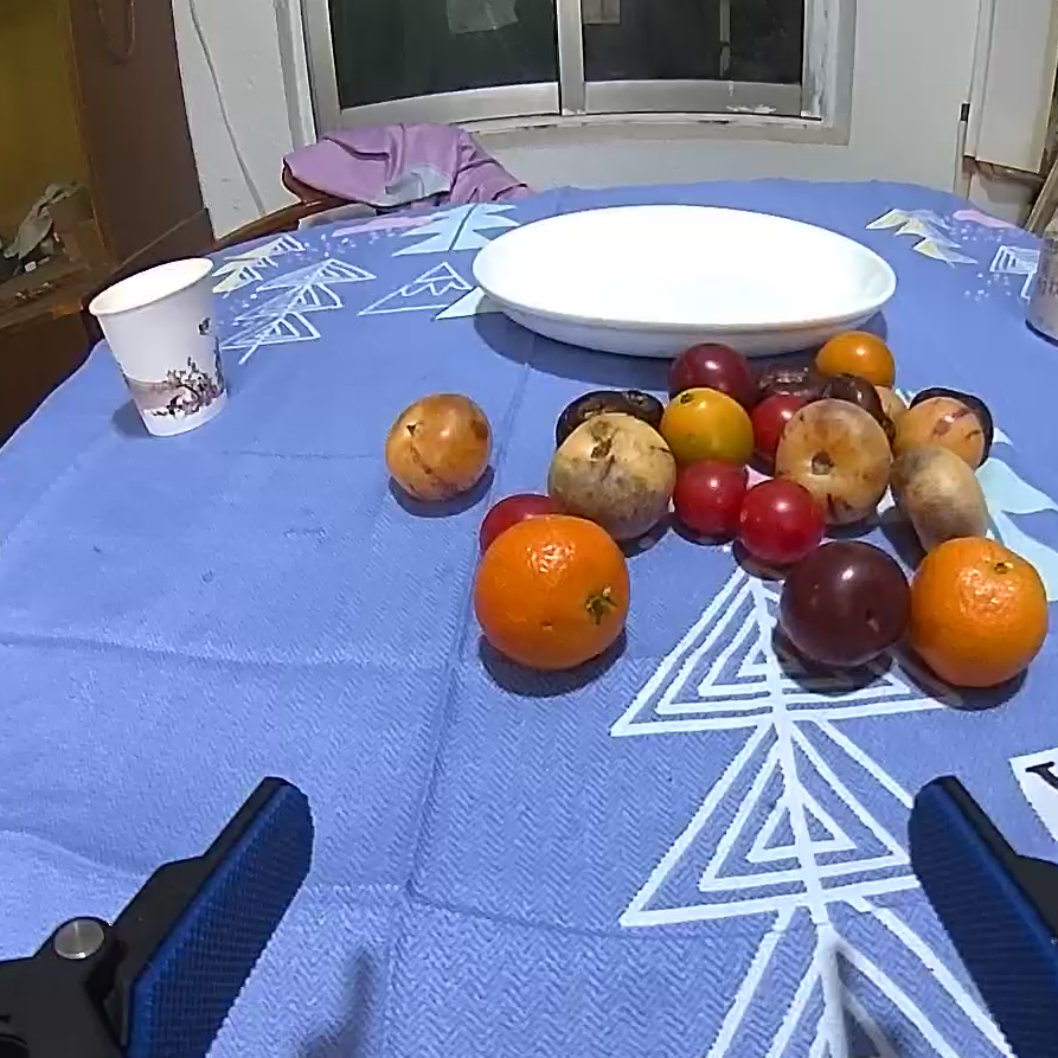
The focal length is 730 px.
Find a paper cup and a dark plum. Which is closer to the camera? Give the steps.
Paper cup: at (160, 346), depth ≈ 31.3 cm
Dark plum: at (844, 602), depth ≈ 20.0 cm
Depths: 20.0 < 31.3
Closer: dark plum
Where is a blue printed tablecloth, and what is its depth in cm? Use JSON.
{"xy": [382, 869], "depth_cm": 17.1}
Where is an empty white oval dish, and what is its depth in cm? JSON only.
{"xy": [680, 275], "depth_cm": 46.4}
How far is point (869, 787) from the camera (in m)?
0.188
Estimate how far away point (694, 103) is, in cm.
134.3
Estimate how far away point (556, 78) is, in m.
1.307
